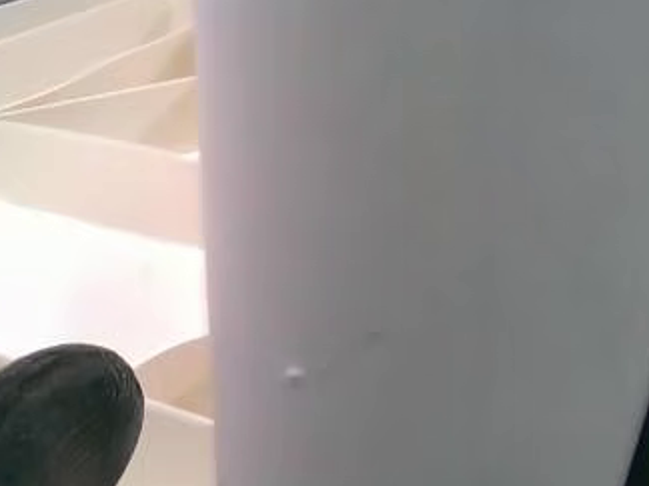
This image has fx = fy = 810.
Give me the range from the camera to the point at column 625, row 407. Answer: Around 2.7in.
Give me the range from the camera to the point at column 275, row 339. Answer: Around 2.6in.
Give me the range from the camera to the point at column 507, row 181. Answer: Around 2.3in.
Give me the range from the camera to the point at column 585, row 351. Answer: Around 2.5in.
Give me the range from the camera to the point at column 363, row 343. Answer: Around 2.4in.
Give me the range from the camera to the point at column 305, row 245. Answer: Around 2.4in.
Can you tell how far the point at column 577, row 297 is from the camera? Answer: Its depth is about 2.4in.
